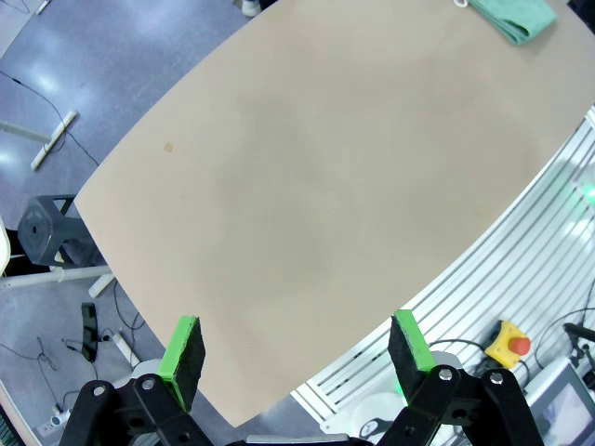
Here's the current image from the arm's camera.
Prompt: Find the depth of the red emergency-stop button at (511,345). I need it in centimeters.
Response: Estimated at 54.9 centimeters.

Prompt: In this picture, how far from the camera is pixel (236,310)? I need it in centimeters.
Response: About 57.6 centimeters from the camera.

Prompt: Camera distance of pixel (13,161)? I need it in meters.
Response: About 1.813 meters from the camera.

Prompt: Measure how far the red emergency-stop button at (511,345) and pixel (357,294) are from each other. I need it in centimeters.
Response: Close to 35.1 centimeters.

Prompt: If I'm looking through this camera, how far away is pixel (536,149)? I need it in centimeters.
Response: 50.1 centimeters.

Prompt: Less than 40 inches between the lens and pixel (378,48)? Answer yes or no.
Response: Yes.

